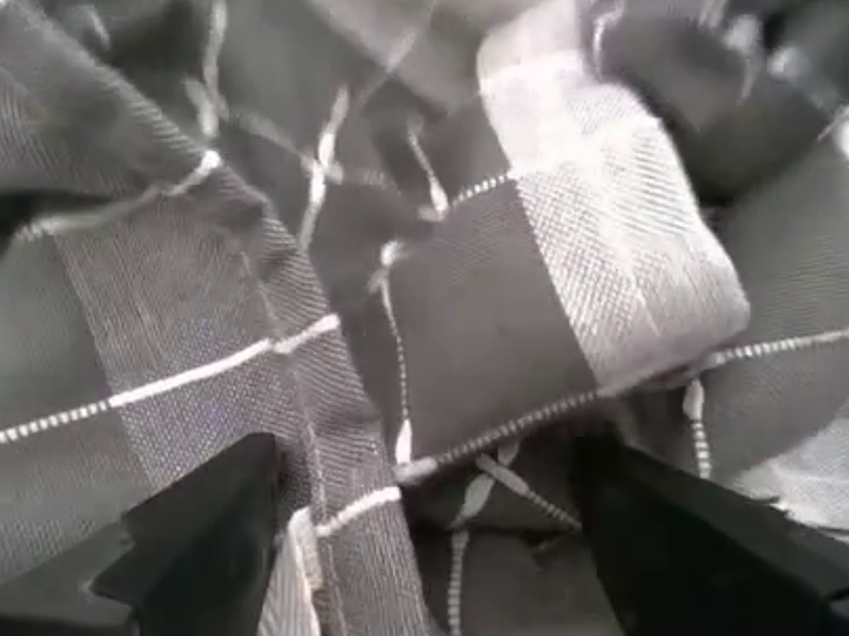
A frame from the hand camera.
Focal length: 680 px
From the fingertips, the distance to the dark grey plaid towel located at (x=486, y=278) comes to 3.0 cm.
